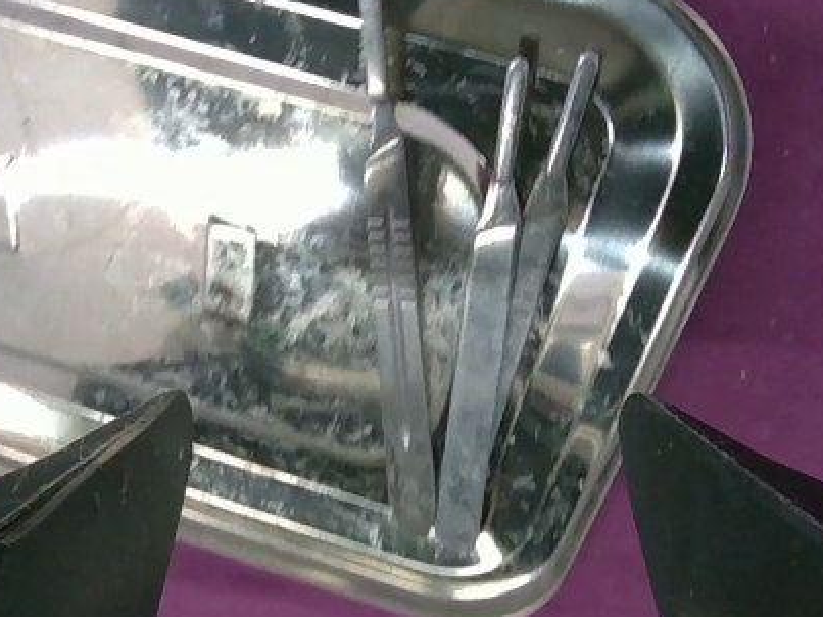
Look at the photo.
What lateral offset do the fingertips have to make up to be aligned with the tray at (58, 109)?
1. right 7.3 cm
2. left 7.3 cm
2.
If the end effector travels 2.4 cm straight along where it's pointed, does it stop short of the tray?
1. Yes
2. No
1.
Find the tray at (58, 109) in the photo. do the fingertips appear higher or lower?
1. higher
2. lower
2.
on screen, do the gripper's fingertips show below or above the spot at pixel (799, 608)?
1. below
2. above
2.
